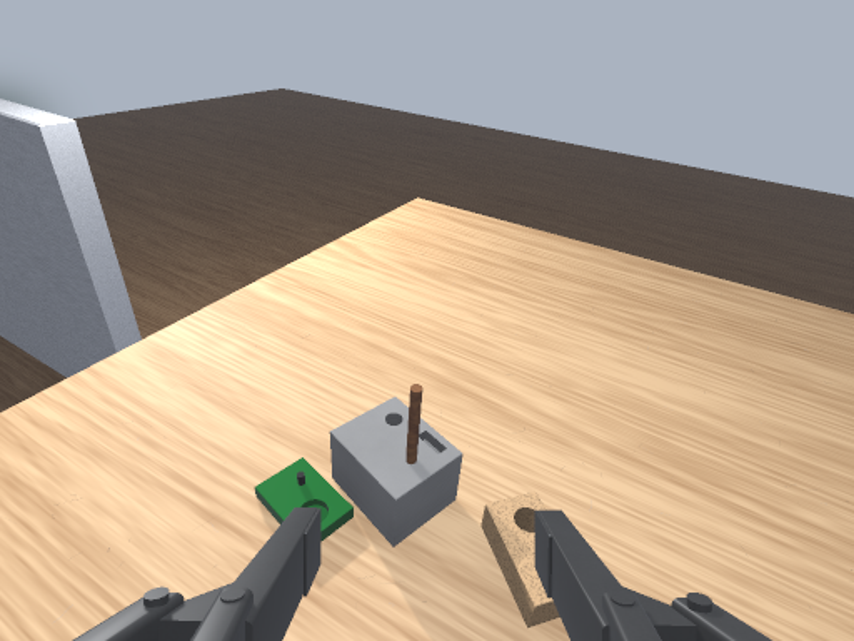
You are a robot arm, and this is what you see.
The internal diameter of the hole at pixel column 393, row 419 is 1.4 cm.
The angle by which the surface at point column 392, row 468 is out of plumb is 90°.
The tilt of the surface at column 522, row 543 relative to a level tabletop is 0°.
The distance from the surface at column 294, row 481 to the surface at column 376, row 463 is 7.8 cm.
